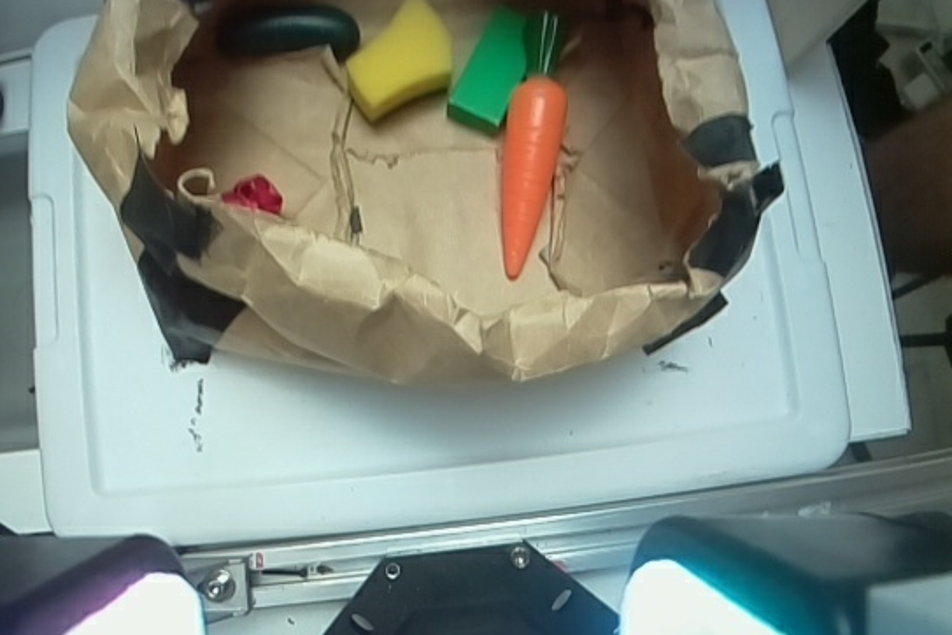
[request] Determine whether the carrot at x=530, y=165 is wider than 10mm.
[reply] Yep.
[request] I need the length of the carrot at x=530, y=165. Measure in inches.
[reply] 4.8in.
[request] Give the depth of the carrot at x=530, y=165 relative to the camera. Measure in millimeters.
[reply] 266mm.
